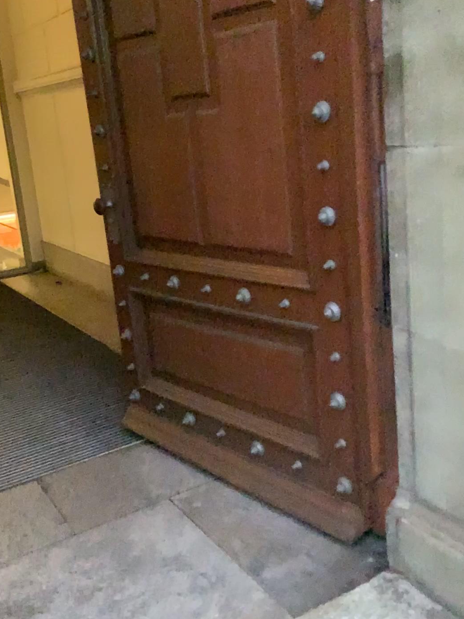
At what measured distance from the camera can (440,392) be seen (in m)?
1.93

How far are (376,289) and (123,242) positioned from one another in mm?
1328

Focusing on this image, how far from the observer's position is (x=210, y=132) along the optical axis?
242 cm

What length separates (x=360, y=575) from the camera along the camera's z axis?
2.17 meters

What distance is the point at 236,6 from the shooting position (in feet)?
7.10

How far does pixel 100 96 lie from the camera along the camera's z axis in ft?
9.46

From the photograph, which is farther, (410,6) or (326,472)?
(326,472)

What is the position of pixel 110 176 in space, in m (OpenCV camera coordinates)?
(-0.52, -0.57, 2.99)

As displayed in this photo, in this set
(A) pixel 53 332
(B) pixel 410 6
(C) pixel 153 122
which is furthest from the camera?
(A) pixel 53 332

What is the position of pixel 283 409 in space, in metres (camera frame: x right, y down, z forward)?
(0.18, 0.35, 2.51)

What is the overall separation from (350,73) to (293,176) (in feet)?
1.20

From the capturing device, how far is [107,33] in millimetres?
2719

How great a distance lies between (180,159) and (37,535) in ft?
4.69

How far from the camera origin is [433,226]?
181cm

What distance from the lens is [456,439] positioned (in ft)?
6.27

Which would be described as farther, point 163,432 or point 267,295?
point 163,432

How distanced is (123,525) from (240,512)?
41 centimetres

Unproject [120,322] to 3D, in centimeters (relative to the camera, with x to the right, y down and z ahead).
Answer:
(-51, 6, 320)

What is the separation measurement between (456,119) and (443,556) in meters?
1.15

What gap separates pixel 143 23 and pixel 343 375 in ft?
4.78

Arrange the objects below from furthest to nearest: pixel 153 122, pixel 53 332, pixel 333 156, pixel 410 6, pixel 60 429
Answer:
pixel 53 332 > pixel 60 429 > pixel 153 122 > pixel 333 156 > pixel 410 6

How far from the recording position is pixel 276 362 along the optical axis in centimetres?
247

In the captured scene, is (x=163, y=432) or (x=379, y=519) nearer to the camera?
(x=379, y=519)
